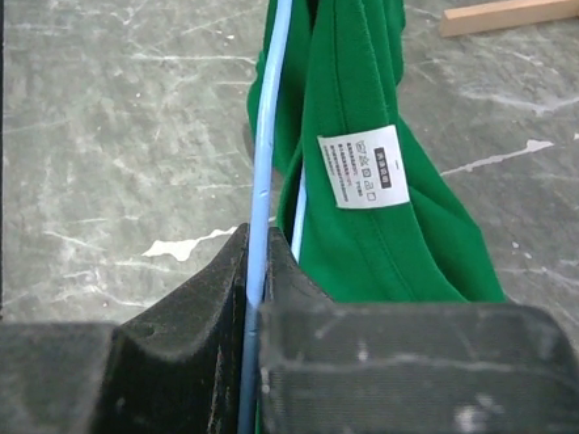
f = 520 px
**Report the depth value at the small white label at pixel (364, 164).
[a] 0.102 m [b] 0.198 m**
b

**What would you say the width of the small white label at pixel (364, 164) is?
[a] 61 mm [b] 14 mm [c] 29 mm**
c

